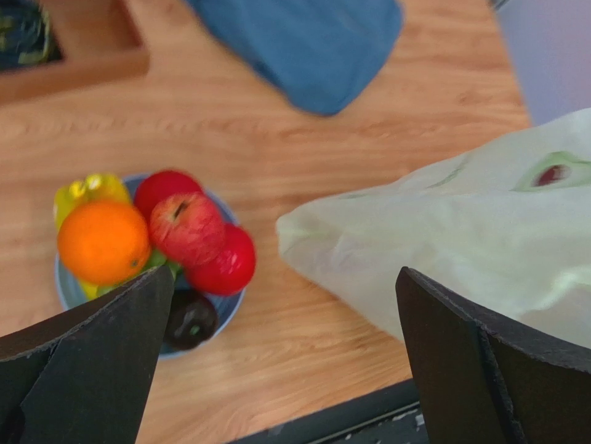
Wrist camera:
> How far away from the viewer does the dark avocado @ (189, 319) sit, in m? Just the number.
0.389
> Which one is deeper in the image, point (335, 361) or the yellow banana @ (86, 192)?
point (335, 361)
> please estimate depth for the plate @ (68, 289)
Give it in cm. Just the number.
38.8
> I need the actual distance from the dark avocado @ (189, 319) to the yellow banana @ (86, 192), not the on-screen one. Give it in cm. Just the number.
15.2
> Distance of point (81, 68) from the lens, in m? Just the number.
0.429
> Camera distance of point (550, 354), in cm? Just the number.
7.4
